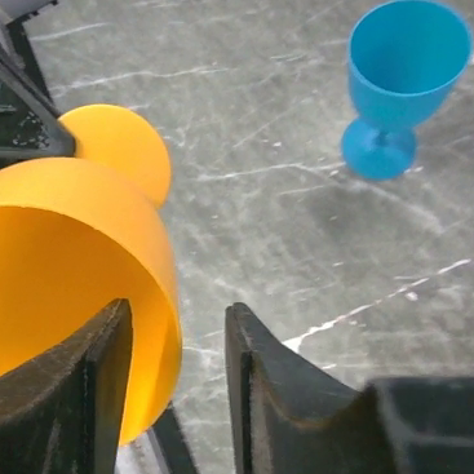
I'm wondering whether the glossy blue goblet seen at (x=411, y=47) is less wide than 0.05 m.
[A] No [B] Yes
A
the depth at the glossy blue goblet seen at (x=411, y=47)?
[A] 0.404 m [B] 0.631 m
A
